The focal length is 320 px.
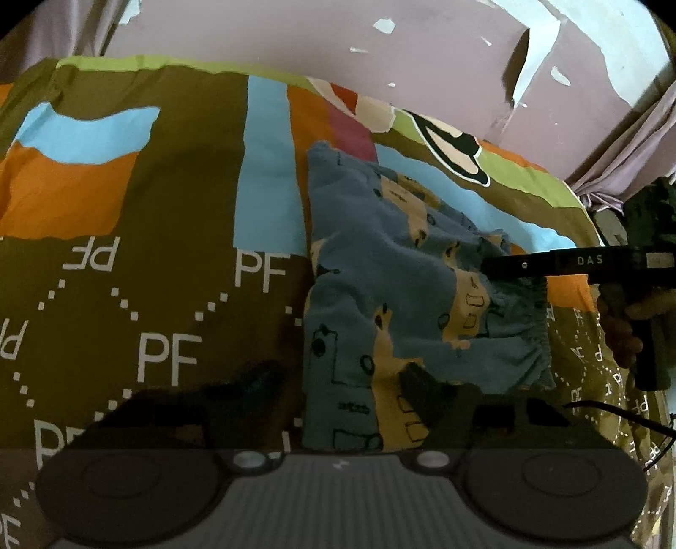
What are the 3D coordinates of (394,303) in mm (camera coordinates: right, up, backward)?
(29, -7, -170)

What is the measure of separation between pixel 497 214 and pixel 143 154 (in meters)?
0.362

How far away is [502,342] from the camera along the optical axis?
19.9cm

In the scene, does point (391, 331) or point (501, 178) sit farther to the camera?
point (501, 178)

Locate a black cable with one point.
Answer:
(614, 409)

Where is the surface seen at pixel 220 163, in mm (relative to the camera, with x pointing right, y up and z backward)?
(-83, 88, -192)

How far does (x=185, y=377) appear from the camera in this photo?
129 millimetres

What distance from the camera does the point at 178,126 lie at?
18.7 cm

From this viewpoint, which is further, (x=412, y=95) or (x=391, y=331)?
(x=412, y=95)

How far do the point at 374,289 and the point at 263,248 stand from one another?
0.070m

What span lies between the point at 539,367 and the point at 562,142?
1.896 ft

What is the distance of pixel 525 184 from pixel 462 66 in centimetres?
21.4

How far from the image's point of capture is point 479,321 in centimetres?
20.0

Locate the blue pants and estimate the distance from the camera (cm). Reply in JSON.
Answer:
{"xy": [380, 287], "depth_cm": 16.6}

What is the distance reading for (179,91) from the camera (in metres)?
0.201

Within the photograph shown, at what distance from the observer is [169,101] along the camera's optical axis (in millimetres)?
193

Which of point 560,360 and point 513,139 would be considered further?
point 513,139

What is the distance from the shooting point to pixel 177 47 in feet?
0.858

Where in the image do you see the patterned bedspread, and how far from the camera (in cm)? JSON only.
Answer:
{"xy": [178, 262], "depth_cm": 15.2}

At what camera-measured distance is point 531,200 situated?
410 millimetres
